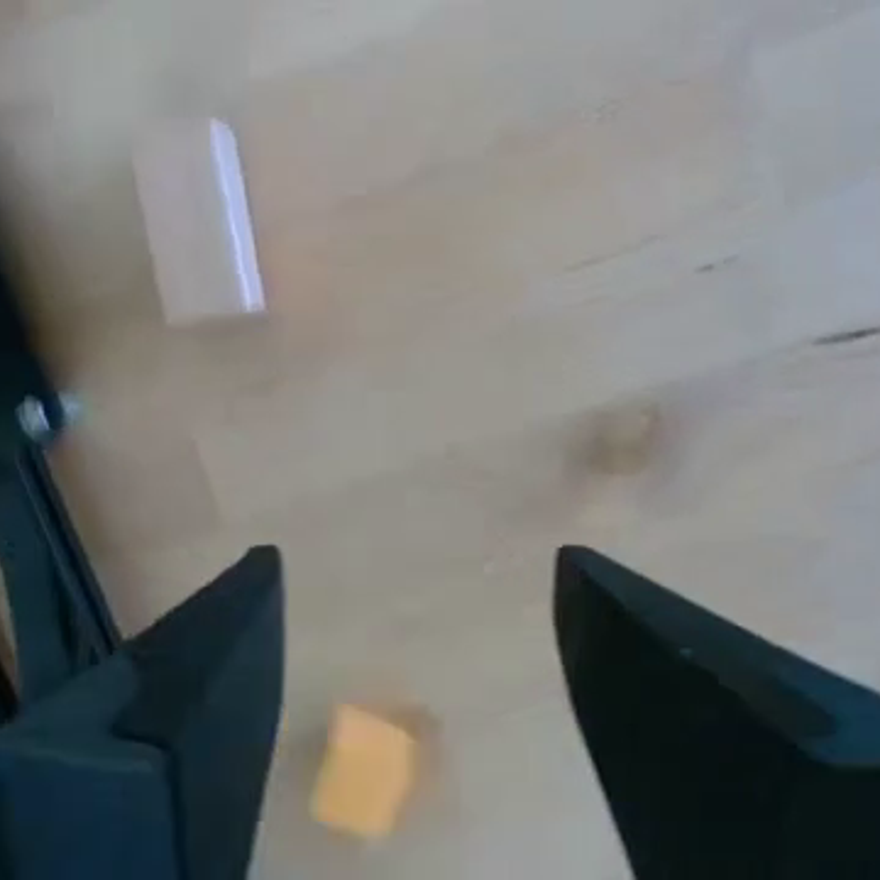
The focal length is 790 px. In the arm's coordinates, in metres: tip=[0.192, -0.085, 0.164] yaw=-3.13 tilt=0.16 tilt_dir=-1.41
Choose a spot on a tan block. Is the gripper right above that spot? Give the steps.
Tan block: at (199, 221)
Going straight down, the gripper lands at: (376, 405)
Error right in the image ≈ -0.061 m
Error up in the image ≈ 0.066 m
Image right, in the arm's axes = (cos(yaw), sin(yaw)) = (cos(-3.13), sin(-3.13)) = (-1.000, -0.012)
Image up, in the arm's axes = (-sin(yaw), cos(yaw)) = (0.012, -1.000)
Move = error right * image right + error up * image up = -0.061 * (-1.000, -0.012) + 0.066 * (0.012, -1.000) = (0.062, -0.065) m
Goal = tip + move = (0.192, -0.085) + (0.062, -0.065) = (0.254, -0.150) m
Distance to move = sqrt(0.062^2 + (-0.065)^2) = 0.090 m
Lined up (within 0.02 m)? 0.090 >= 0.02, so no
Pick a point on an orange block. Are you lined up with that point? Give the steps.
Orange block: at (365, 771)
Going straight down, the gripper lands at: (376, 405)
Error right in the image ≈ -0.004 m
Error up in the image ≈ -0.142 m
Image right, in the arm's axes = (cos(yaw), sin(yaw)) = (cos(-3.13), sin(-3.13)) = (-1.000, -0.012)
Image up, in the arm's axes = (-sin(yaw), cos(yaw)) = (0.012, -1.000)
Move = error right * image right + error up * image up = -0.004 * (-1.000, -0.012) + (-0.142) * (0.012, -1.000) = (0.002, 0.142) m
Goal = tip + move = (0.192, -0.085) + (0.002, 0.142) = (0.194, 0.057) m
Distance to move = sqrt(0.002^2 + 0.142^2) = 0.142 m
Lined up (within 0.02 m)? 0.142 >= 0.02, so no
